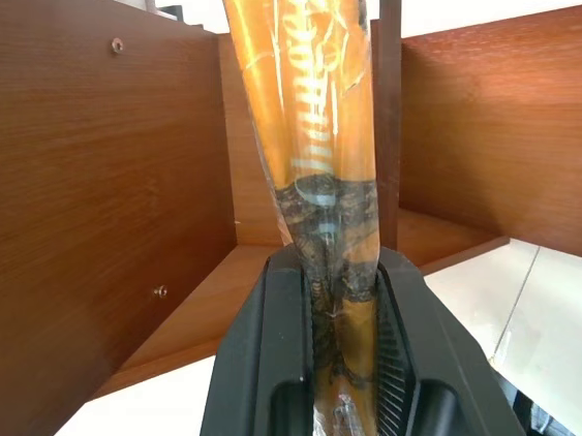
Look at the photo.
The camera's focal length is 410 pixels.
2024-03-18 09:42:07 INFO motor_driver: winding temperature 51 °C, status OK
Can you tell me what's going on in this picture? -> A dark gripper is holding a shiny, crinkled orange and black plastic package in front of reddish-brown wooden panels, with white surfaces around them.
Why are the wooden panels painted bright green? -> The wooden panels aren't green; they're reddish-brown.
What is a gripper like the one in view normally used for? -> It's used for grasping and holding objects so they can be picked up and moved.
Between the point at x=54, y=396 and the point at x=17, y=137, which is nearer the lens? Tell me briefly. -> The point at x=17, y=137.
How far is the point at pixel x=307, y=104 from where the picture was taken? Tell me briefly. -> Around 2.5 in.
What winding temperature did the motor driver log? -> It logged a winding temperature of 51 °C.
